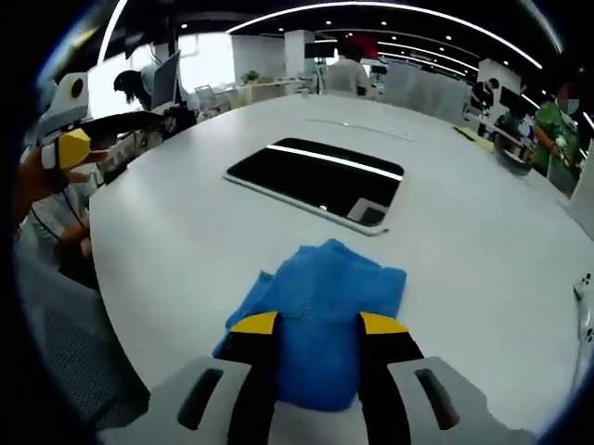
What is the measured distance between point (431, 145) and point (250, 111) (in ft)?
2.066

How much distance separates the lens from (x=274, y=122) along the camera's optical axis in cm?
47.1

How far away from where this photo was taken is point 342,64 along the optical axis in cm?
140.7

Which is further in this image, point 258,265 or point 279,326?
point 258,265

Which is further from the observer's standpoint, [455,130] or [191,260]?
[455,130]

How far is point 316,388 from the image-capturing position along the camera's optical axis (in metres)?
0.080

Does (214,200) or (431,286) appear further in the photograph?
(214,200)

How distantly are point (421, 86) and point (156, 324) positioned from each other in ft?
4.056

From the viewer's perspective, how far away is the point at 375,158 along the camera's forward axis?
0.932 feet

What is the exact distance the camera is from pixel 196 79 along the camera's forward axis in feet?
9.879

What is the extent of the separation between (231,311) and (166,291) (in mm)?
70

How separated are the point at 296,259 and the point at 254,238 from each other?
57 mm

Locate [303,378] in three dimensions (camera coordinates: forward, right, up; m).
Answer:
(0.084, -0.002, -0.083)

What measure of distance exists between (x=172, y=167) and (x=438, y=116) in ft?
3.741

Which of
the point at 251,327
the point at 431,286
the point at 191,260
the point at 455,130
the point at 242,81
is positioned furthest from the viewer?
the point at 242,81

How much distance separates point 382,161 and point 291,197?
0.163 metres

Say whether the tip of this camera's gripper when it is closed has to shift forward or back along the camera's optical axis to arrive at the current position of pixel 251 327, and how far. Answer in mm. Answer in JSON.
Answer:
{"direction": "back", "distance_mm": 40}

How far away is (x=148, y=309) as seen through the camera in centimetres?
11.9

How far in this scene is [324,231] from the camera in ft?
0.604

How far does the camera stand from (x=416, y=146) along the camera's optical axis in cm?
35.4

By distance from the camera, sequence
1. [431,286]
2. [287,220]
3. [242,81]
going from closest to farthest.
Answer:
[431,286] < [287,220] < [242,81]

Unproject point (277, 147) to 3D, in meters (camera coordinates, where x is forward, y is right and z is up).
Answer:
(0.320, -0.054, 0.139)

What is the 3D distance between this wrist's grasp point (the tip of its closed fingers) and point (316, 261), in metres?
0.033

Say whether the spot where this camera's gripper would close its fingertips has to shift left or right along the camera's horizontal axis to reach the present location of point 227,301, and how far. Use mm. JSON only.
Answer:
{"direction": "left", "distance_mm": 72}

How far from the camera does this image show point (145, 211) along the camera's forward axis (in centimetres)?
21.9

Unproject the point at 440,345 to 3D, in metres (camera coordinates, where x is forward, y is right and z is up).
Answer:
(0.099, 0.097, -0.087)

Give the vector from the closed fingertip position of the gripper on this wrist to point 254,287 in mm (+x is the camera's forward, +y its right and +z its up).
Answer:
(9, -51, 11)
